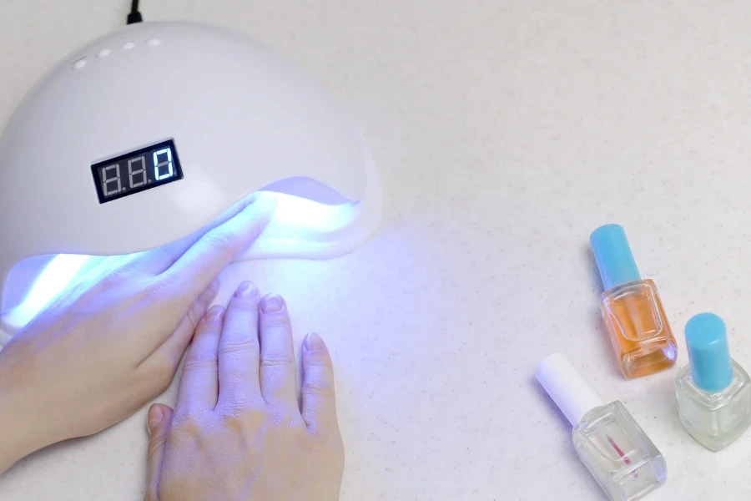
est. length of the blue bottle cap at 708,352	0.03 metres
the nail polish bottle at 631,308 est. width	0.03 metres
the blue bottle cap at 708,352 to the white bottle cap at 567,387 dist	0.07 metres
